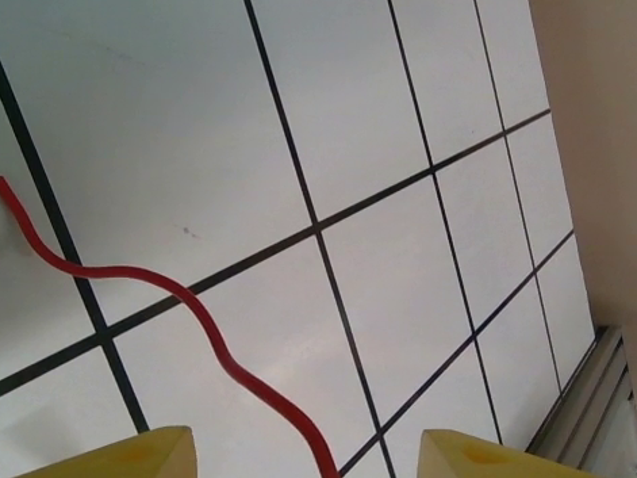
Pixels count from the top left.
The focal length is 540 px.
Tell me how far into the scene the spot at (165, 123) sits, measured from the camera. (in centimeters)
Estimated at 17.7 cm.

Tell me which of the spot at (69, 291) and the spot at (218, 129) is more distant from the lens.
The spot at (218, 129) sits farther back.

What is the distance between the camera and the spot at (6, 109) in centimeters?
14.1 cm, roughly.

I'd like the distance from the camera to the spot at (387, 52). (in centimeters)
Close to 27.3 cm.

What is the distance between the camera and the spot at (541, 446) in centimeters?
It's 37.3 cm away.

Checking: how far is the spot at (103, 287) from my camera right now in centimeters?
Depth: 15.6 cm.

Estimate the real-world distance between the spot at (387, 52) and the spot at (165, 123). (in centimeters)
My estimate is 14.0 cm.

